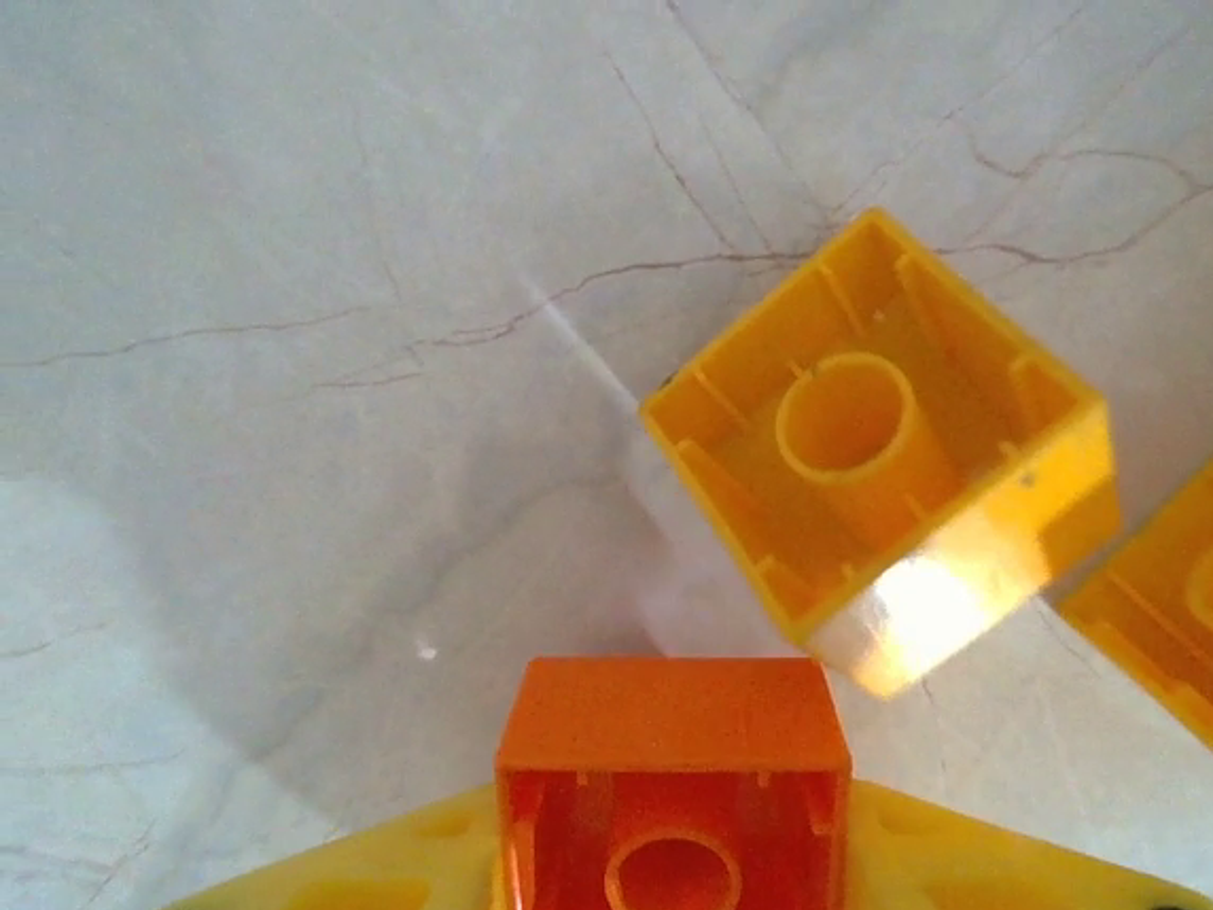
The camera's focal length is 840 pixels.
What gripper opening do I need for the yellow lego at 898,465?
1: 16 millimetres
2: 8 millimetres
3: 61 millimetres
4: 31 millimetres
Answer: 4
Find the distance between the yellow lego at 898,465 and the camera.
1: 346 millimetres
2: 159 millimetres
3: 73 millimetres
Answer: 3
